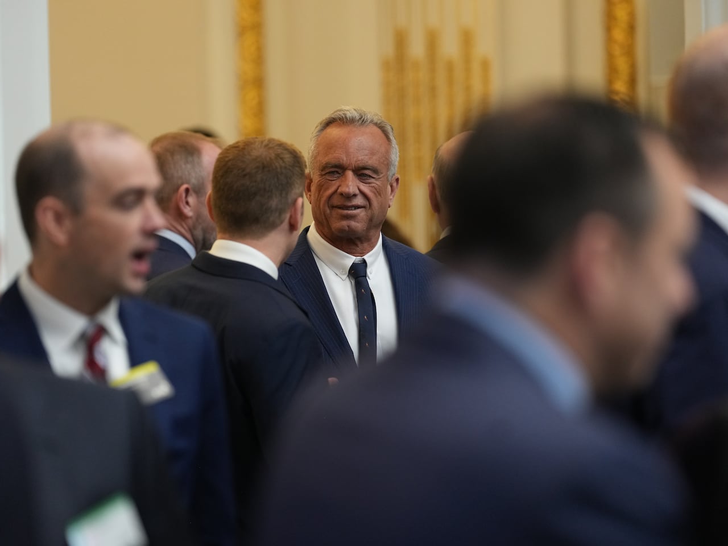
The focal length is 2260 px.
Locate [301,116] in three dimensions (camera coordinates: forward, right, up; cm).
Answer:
(1397, -39, 97)

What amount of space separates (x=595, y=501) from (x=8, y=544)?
1.07 m

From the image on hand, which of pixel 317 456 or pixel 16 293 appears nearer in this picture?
pixel 317 456

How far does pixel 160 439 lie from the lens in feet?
13.3

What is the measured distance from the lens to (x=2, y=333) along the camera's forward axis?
458 centimetres

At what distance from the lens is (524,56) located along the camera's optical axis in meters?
14.1

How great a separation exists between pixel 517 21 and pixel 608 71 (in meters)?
0.71

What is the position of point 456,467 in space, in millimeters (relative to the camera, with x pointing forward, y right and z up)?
(2278, 93, -196)

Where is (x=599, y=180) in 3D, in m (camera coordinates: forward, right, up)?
(2.57, 0.27, 0.11)

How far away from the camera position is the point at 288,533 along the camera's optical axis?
252 cm

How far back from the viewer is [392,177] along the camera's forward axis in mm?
8790

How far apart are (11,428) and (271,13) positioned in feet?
36.4

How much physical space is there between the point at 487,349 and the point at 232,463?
3762 millimetres

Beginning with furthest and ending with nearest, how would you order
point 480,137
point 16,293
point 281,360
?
point 281,360
point 16,293
point 480,137

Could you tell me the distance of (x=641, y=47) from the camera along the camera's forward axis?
44.9ft

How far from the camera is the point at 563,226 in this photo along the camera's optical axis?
254 cm

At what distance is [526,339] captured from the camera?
2480 mm

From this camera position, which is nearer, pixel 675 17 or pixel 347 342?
pixel 347 342

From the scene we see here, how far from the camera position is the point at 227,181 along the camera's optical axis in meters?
6.90

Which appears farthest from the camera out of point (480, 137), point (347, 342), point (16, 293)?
point (347, 342)

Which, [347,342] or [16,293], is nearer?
[16,293]

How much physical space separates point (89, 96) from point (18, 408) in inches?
374

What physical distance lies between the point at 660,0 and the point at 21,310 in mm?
9424
